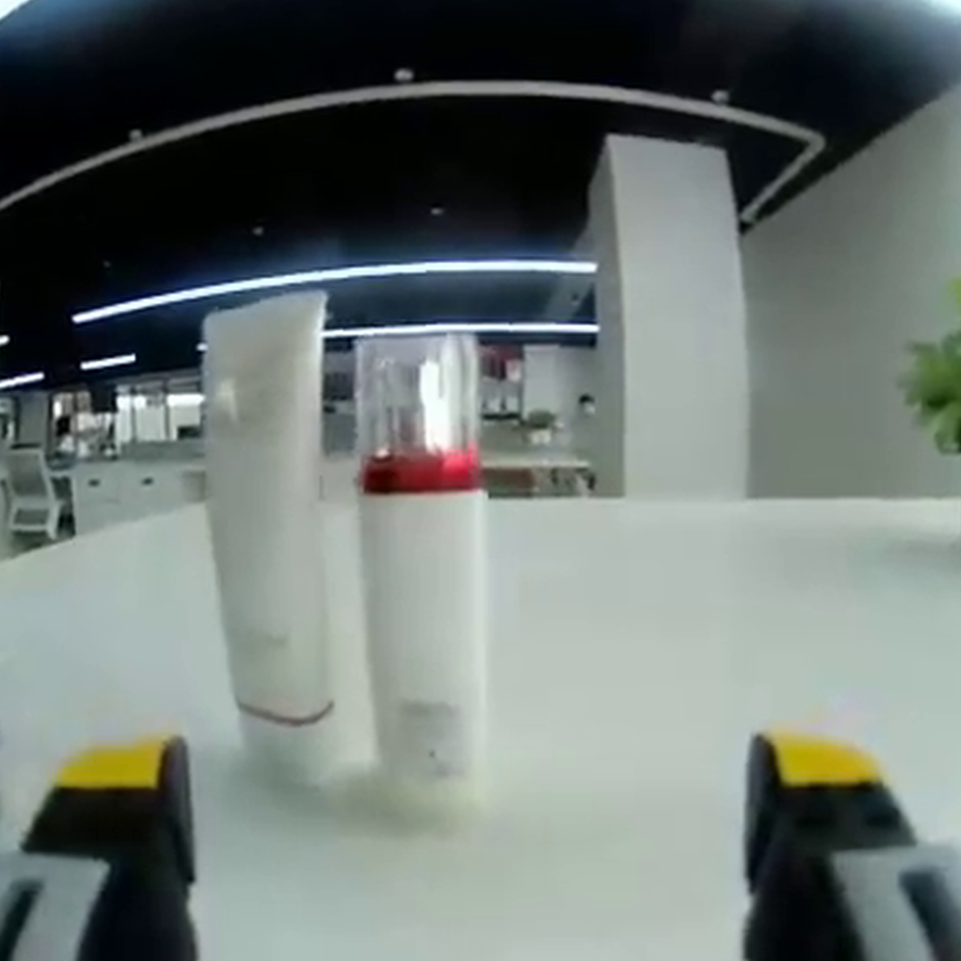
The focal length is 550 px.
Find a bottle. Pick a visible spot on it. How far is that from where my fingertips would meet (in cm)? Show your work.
Where the fingertips would meet: pixel (510, 731), depth ≈ 12.8 cm
Bottle: pixel (422, 609), depth ≈ 16.3 cm
Ahead = object depth - fingertip depth = 16.3 - 12.8 = 3.5 cm
Right of the fingertips ≈ -2.4 cm
Down from the fingertips ≈ -2.5 cm
Distance = √(ahead² + right² + down²) = √(3.5² + (-2.4)² + (-2.5)²) = 4.9 cm
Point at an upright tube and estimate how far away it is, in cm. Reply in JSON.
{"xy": [268, 531], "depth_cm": 17.4}
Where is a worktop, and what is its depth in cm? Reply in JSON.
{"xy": [676, 673], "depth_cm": 28.7}
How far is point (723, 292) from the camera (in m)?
2.47
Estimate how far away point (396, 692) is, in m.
0.17
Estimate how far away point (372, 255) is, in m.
4.35
